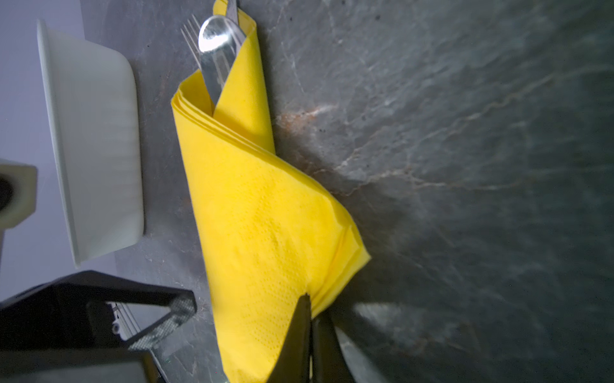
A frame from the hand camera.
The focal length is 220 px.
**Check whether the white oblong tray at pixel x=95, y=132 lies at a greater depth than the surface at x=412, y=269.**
yes

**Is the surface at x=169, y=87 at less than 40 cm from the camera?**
yes

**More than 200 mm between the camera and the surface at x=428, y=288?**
no

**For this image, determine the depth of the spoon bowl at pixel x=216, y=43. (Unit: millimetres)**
103 mm

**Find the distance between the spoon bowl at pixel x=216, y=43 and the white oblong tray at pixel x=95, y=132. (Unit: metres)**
0.207 m

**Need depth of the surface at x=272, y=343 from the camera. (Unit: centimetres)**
10.5 cm

